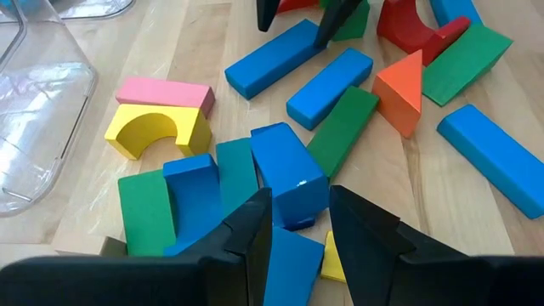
Which lateral direction in the image, right or left, should the pink block at (x=166, y=92) be shifted to align with the gripper?
right
Which is it in the photo: is the pink block at (x=166, y=92) up or down from the tilted blue block at (x=289, y=173)?
up
right or left: to end up in the horizontal centre of the frame, which way does the yellow arch move?
right
Which side of the tilted blue block at (x=289, y=173) is the pink block at (x=166, y=92) on in the image, left or right?
left
